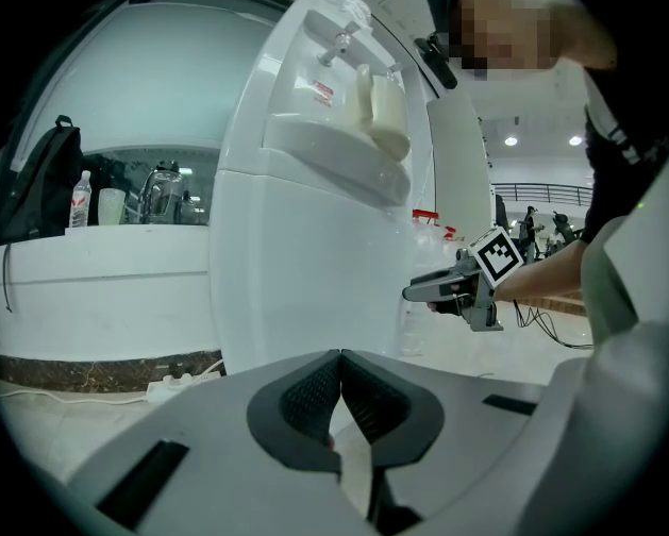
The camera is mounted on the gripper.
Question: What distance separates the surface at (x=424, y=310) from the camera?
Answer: 50.2 cm

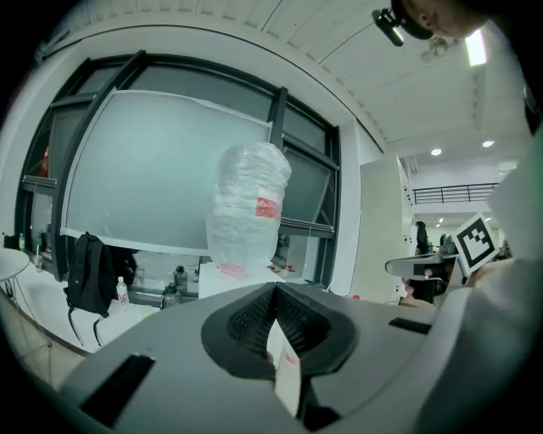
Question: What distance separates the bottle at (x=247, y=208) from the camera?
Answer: 36.7 cm

